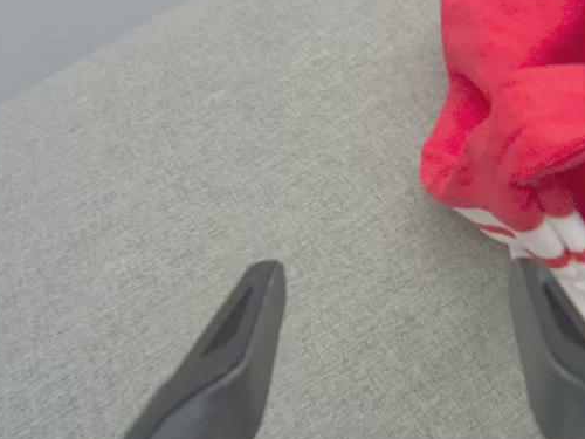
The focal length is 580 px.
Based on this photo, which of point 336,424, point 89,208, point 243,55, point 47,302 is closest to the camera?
point 336,424

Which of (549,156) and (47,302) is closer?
(549,156)

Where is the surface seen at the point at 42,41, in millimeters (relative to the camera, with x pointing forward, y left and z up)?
(579, 233, 168)

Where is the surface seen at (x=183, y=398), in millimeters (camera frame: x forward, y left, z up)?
(76, 14, -23)

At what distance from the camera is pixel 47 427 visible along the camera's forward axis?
20.3 cm

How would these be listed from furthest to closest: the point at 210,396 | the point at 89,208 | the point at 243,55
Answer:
the point at 243,55, the point at 89,208, the point at 210,396

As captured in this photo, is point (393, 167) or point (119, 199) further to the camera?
point (119, 199)

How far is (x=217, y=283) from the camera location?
0.210 meters

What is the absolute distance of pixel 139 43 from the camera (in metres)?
0.346

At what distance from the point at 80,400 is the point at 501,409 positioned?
0.141 metres

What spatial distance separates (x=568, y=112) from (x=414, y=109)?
118mm

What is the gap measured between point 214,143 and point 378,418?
0.142m

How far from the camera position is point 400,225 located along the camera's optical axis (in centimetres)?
19.5

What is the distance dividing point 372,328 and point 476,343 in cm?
3.3

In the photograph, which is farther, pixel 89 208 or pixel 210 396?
pixel 89 208

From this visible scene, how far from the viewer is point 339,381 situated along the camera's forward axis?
173 mm

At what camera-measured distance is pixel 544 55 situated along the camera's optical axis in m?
0.162

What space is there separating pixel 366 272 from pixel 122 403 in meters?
0.092

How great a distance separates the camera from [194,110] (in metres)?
0.275

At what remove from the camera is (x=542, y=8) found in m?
0.167

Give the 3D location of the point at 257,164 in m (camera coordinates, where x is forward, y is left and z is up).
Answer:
(0.238, 0.013, 0.022)

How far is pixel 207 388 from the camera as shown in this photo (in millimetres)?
77

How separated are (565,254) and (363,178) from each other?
0.336ft
